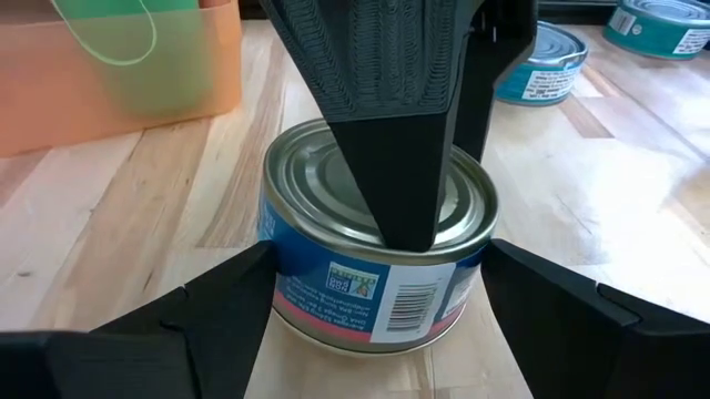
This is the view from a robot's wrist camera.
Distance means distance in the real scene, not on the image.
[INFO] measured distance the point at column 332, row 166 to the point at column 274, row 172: 1.8 cm
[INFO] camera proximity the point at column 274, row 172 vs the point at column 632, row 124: The point at column 274, row 172
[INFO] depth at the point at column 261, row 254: 9.4 cm
